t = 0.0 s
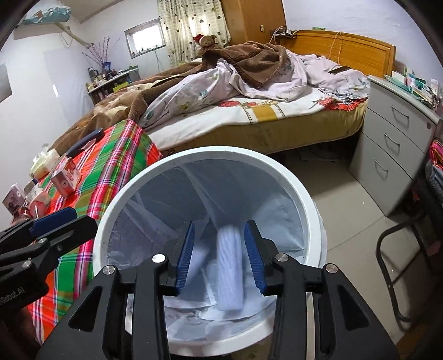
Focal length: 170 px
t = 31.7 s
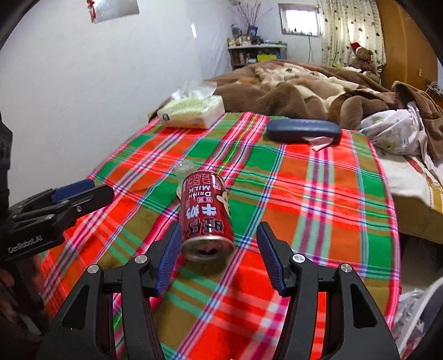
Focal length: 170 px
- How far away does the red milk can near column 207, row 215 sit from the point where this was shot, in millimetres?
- 139 mm
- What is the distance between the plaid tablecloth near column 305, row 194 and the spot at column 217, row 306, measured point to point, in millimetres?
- 162 mm
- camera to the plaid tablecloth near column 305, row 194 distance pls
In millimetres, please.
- 193 mm
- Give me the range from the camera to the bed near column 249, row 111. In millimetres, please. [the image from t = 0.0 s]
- 578 mm
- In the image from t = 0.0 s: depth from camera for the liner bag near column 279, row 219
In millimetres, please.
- 182 mm
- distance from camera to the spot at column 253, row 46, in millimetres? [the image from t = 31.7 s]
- 1588 mm
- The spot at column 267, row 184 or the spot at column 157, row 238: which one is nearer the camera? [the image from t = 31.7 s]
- the spot at column 157, row 238
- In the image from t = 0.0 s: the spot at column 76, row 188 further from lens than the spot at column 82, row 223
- yes
